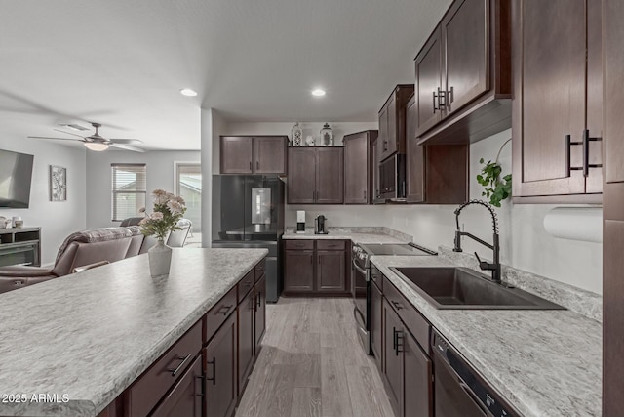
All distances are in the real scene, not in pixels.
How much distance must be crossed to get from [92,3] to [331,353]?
321 centimetres

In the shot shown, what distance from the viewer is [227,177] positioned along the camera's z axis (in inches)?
160

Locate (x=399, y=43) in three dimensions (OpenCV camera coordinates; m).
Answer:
(0.73, -1.39, 2.50)

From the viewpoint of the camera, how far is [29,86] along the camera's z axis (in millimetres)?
3383

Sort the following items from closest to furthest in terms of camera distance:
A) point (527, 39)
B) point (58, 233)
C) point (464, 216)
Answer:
point (527, 39) → point (464, 216) → point (58, 233)

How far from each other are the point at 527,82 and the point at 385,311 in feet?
4.99

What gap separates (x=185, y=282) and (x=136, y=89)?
293 centimetres

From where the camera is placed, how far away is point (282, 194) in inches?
173

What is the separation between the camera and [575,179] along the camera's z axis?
0.82 meters

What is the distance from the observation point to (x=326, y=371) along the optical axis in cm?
238

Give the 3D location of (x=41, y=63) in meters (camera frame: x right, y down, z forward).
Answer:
(-2.59, -1.38, 2.84)

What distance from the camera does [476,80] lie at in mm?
1273

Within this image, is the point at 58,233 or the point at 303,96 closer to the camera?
the point at 303,96

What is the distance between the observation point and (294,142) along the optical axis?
183 inches

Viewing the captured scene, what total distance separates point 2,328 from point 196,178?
6.60 m

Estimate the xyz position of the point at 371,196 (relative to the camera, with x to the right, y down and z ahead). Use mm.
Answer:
(880, -172, 4367)

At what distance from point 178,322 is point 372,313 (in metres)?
1.84

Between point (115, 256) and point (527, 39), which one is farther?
point (115, 256)

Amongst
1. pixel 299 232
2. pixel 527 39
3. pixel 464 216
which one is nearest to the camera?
pixel 527 39

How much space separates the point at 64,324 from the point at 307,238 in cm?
337

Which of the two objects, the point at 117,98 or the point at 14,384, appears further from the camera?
the point at 117,98

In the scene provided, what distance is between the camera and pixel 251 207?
408 cm

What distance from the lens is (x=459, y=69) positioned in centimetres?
145
